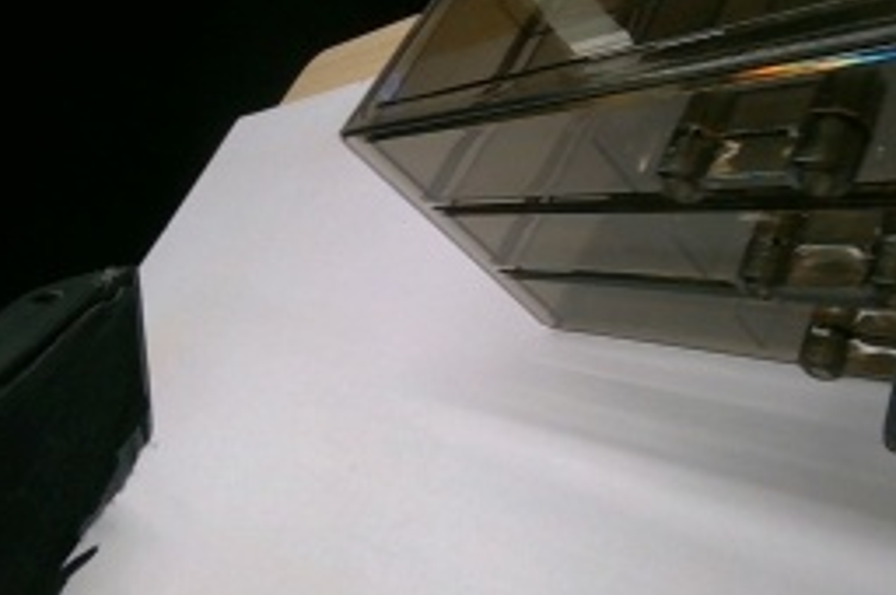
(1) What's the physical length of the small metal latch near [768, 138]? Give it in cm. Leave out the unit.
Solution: 3.2
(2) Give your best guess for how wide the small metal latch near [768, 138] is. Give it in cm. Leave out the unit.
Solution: 1.6
